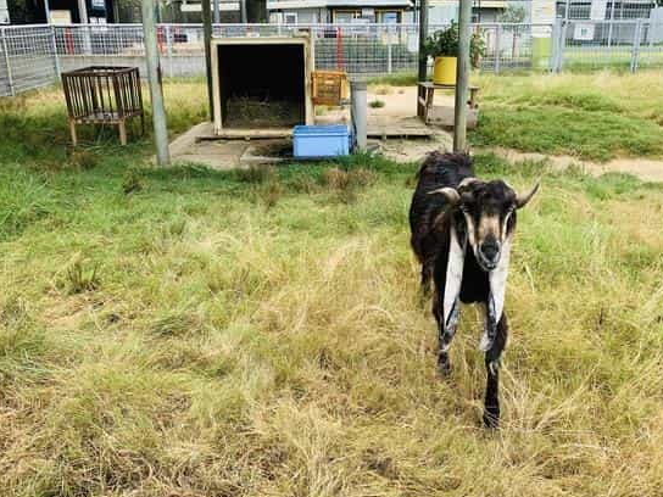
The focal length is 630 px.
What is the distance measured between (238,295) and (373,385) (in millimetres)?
1130

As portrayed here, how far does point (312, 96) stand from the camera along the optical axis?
741 centimetres

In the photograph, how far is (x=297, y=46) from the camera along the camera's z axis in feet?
26.7

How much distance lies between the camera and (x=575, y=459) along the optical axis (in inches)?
89.6

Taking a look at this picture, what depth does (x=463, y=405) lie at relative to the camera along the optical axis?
2591mm

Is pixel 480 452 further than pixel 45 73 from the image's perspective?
No

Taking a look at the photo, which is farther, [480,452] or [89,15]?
[89,15]

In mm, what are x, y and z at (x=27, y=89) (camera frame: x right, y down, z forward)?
(-5619, -2948, 12009)

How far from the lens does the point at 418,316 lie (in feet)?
10.6

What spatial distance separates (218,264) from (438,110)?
21.0ft

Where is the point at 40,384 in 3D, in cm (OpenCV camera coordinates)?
(-120, 56, 269)

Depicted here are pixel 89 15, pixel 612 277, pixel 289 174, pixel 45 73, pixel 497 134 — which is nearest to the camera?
pixel 612 277

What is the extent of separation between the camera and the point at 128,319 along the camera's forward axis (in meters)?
3.26

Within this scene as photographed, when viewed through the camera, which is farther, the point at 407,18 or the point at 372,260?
the point at 407,18

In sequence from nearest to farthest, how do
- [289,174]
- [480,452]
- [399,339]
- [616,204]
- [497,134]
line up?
1. [480,452]
2. [399,339]
3. [616,204]
4. [289,174]
5. [497,134]

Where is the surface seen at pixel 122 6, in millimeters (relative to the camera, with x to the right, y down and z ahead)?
(-8072, -9370, 24871)

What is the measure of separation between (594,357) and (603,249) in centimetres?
126

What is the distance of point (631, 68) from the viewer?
14611mm

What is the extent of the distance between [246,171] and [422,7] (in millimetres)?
4676

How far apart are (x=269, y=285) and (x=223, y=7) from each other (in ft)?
78.3

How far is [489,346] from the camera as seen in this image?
7.92ft

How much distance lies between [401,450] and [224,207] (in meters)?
3.09

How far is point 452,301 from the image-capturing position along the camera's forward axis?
2.46 m
